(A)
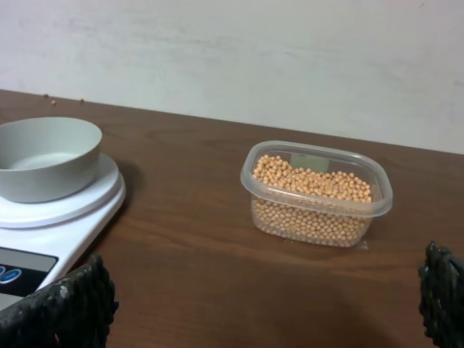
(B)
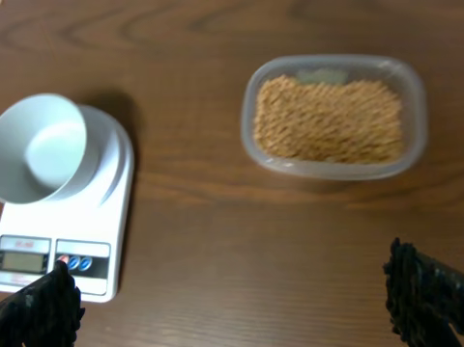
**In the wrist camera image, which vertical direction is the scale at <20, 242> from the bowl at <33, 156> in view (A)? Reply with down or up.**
Down

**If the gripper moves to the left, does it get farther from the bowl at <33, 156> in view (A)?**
No

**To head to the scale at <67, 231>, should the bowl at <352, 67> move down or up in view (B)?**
Down

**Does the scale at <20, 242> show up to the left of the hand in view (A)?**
Yes

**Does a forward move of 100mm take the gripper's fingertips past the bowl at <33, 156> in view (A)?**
No

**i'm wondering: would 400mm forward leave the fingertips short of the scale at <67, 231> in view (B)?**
No

